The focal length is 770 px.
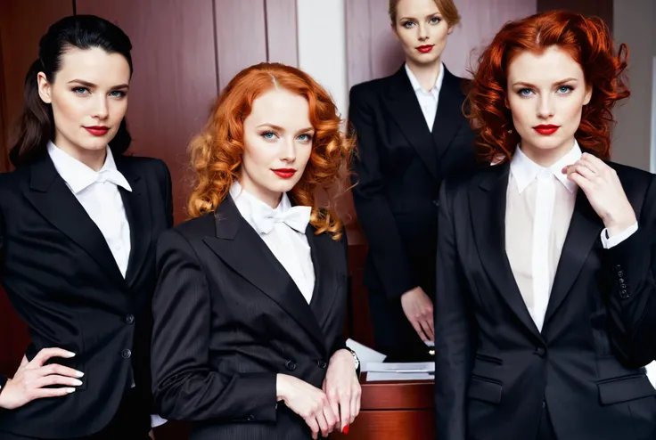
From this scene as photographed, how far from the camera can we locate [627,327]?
1806mm

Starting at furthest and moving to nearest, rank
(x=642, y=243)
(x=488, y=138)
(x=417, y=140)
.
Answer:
(x=417, y=140) > (x=488, y=138) > (x=642, y=243)

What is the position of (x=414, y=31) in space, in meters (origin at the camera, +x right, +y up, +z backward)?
(0.32, 0.70, -2.86)

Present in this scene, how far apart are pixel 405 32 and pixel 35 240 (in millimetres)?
1552

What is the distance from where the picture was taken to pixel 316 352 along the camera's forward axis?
191cm

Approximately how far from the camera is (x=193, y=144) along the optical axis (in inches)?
80.9

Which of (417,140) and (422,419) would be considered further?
(417,140)

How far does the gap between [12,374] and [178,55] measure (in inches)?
68.5

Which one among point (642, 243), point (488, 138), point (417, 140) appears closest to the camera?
point (642, 243)

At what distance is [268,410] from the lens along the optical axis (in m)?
1.76

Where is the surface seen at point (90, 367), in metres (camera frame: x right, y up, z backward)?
(-0.64, -0.39, -2.06)

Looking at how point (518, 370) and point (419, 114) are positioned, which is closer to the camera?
point (518, 370)

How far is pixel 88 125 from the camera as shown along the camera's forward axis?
206 cm

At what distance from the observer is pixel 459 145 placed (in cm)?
293

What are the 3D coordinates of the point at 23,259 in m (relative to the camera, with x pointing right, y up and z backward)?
(-0.80, -0.10, -2.02)

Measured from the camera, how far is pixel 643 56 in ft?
13.5

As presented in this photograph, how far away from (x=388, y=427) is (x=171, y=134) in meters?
2.19

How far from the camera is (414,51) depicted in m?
2.90

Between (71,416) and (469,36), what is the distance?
2.60 metres

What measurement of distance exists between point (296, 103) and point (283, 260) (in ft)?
1.30

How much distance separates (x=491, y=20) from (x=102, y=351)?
254 cm

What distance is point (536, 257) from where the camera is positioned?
191 cm
